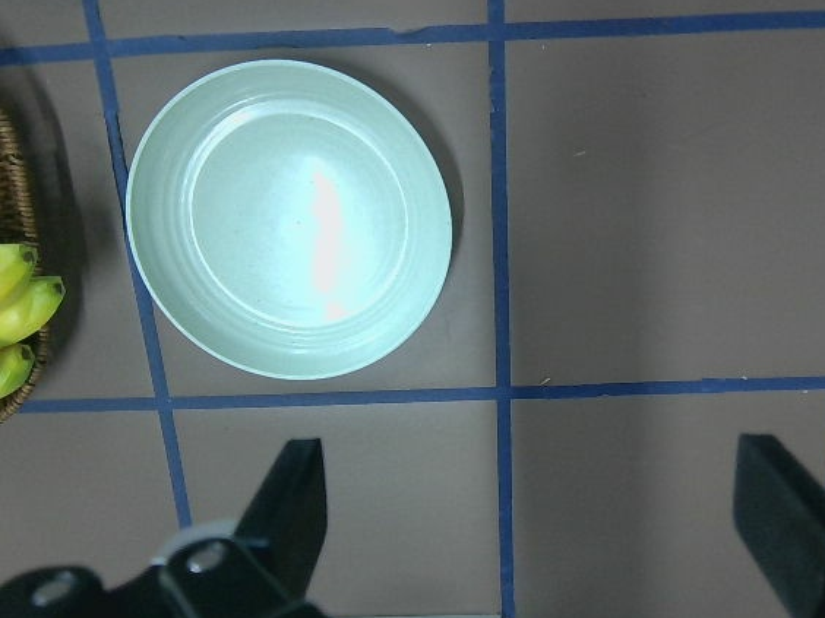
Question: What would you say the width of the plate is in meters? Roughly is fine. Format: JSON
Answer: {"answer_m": 0.20}

